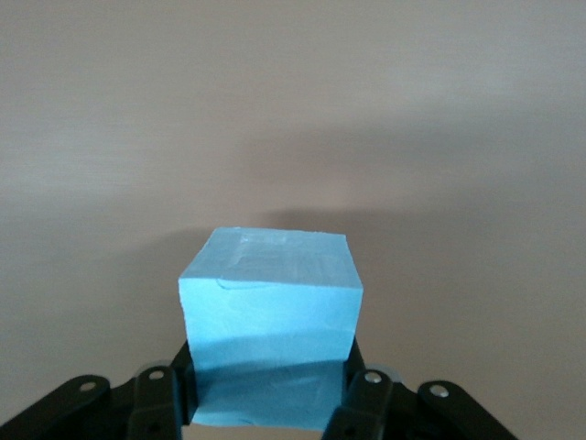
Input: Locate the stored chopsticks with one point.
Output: I can't spot any stored chopsticks.
Input: Locate a blue block and estimate the distance from the camera (millimetres).
Output: (268,322), 115 millimetres
